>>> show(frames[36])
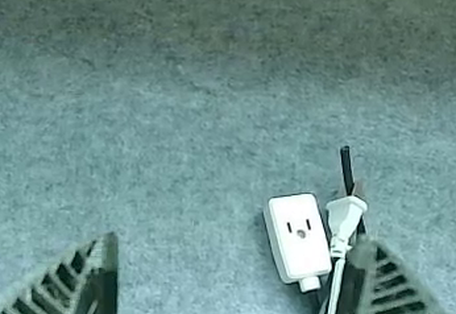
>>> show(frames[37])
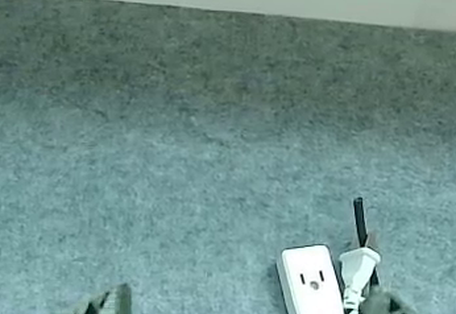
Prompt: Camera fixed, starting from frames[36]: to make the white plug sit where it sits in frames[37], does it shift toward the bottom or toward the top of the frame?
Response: Toward the bottom

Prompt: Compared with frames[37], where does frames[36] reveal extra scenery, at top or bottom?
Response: Bottom

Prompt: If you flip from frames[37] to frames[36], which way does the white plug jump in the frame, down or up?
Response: Up

